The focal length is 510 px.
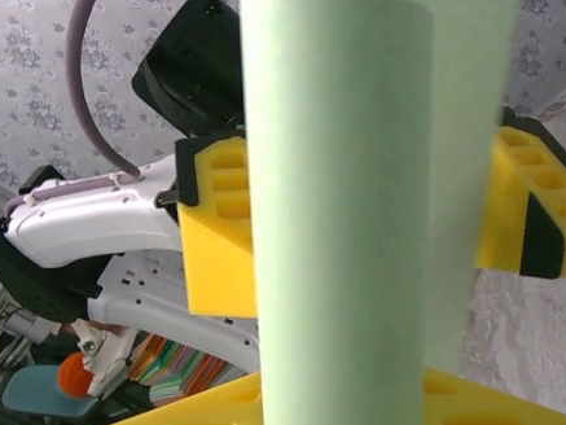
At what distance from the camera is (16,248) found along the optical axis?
436 millimetres

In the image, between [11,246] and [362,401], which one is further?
[11,246]

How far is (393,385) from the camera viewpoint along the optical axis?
52mm

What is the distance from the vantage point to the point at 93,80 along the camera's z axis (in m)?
0.70

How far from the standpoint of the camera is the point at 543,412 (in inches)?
2.64

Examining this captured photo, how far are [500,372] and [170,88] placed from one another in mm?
404

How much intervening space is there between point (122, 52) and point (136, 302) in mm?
373

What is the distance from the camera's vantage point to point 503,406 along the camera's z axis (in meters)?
0.07

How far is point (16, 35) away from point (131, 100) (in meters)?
0.17

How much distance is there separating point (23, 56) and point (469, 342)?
2.187 ft

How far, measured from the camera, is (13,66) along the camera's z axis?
0.71 meters

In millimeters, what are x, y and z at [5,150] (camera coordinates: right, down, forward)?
(-400, -90, 771)

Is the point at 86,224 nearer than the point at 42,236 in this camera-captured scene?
Yes

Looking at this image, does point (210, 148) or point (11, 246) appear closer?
point (210, 148)

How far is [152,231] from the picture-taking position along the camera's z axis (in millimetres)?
364

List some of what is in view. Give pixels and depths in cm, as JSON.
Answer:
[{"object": "pale green paper", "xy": [333, 222], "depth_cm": 4.7}]

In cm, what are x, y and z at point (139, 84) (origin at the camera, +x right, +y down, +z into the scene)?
(-7.8, -7.0, 28.2)

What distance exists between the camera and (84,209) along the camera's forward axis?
1.257 ft
